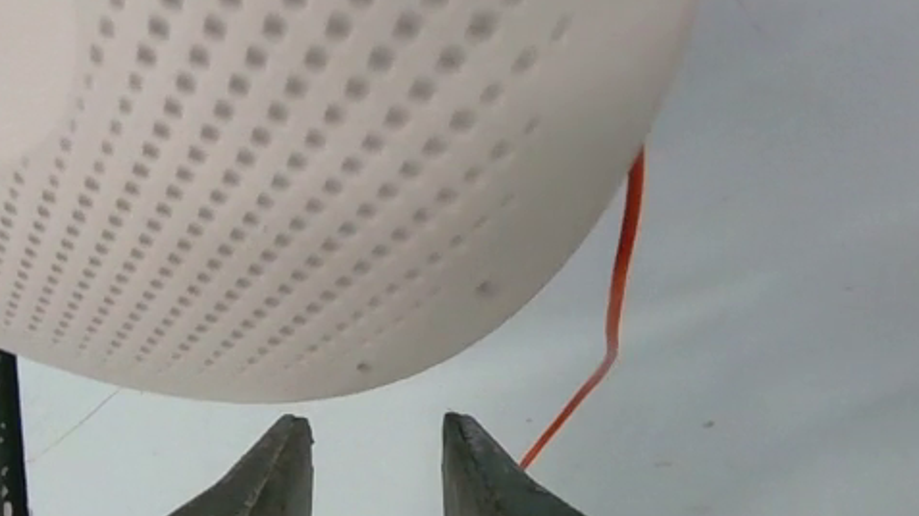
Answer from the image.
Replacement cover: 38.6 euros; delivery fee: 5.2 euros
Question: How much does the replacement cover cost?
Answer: The replacement cover costs 38.6 euros.

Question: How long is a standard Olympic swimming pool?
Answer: A standard Olympic swimming pool is 50 metres long.

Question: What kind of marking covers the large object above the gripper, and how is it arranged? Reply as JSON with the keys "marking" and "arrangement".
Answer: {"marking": "small dark dots or holes", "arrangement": "rows"}

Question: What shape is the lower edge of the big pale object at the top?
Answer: A smooth, rounded curve

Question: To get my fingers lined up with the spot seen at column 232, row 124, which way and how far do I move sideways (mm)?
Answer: left 15 mm

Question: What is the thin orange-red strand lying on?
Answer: The thin orange-red strand is lying on a whitish surface.

